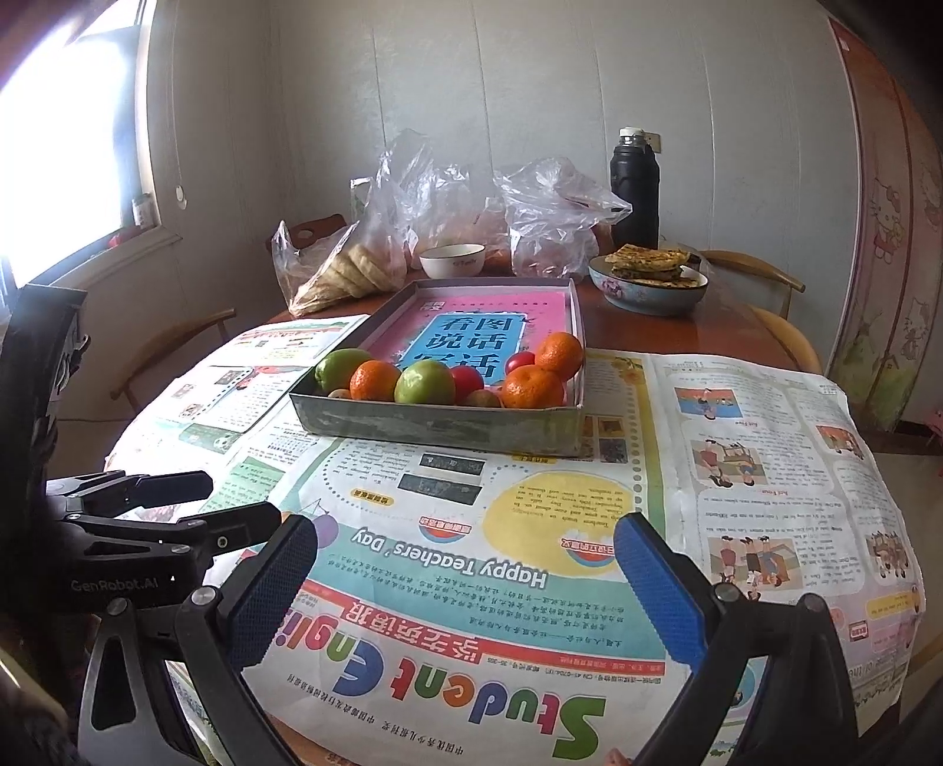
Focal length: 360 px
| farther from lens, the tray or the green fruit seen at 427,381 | The tray |
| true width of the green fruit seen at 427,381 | 3.8 cm |
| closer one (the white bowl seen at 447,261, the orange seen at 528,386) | The orange |
